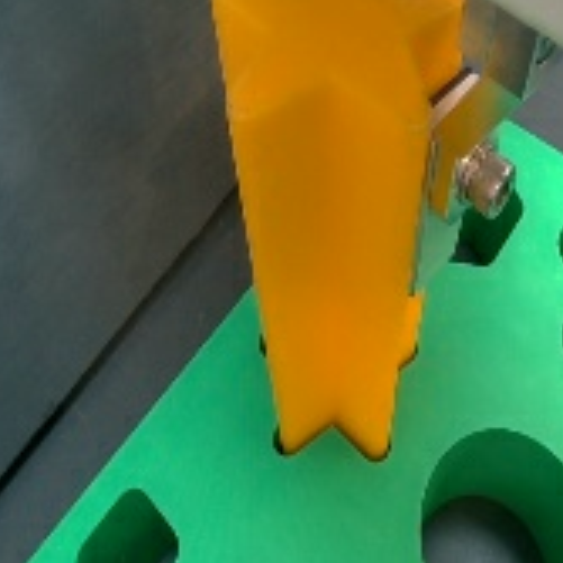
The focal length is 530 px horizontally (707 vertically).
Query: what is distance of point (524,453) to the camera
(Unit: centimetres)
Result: Approx. 16.7 cm.
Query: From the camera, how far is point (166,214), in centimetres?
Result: Approx. 26.4 cm.
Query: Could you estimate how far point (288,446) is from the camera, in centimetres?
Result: Approx. 17.1 cm.
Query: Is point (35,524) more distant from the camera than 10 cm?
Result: Yes.
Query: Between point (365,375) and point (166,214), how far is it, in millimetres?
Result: Approx. 146 mm.
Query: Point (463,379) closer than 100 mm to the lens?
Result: No.
